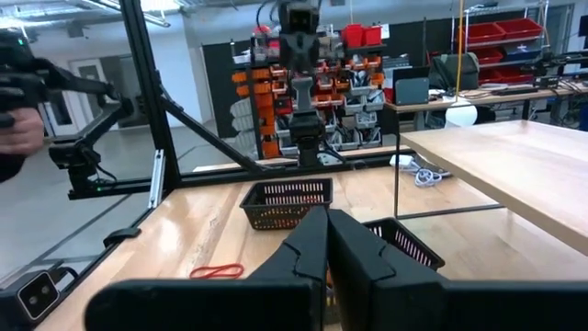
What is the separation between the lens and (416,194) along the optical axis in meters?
0.592

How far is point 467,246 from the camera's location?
1.359ft

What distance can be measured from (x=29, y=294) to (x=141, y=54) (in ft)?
1.738

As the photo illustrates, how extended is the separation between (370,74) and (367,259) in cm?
236.5

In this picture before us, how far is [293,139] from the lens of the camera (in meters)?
0.754

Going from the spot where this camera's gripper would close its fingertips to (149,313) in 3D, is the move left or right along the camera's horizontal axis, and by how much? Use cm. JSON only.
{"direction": "left", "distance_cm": 2.8}

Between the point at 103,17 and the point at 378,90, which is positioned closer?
the point at 378,90

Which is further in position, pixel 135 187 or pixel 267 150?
pixel 267 150

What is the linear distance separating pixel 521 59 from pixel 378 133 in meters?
2.596

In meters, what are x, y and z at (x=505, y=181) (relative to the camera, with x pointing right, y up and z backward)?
(0.180, -0.012, -0.253)

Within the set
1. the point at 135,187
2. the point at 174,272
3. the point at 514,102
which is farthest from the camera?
the point at 514,102

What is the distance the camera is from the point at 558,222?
188mm

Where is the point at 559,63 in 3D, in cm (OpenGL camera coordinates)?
(226.9, 88.6, -252.8)

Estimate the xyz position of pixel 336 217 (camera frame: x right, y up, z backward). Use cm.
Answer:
(1.3, -1.6, -9.3)

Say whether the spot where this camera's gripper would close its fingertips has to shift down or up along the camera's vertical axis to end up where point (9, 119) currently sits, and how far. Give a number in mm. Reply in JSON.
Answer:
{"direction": "up", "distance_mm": 70}

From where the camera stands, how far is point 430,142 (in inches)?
15.33

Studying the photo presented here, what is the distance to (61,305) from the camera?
0.383m

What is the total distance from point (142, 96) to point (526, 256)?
2.615 ft

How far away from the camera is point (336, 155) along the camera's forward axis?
0.794 meters

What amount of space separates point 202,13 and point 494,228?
461.9 centimetres

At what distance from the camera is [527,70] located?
3343mm

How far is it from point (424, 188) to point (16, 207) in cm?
410.0

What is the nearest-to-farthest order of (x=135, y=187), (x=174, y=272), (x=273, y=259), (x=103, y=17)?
(x=273, y=259) < (x=174, y=272) < (x=135, y=187) < (x=103, y=17)

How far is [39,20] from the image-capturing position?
157.52 inches

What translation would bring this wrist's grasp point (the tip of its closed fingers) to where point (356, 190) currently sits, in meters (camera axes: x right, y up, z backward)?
(0.119, -0.032, -0.529)

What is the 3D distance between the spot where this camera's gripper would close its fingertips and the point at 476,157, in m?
0.276

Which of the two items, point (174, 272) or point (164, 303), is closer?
point (164, 303)
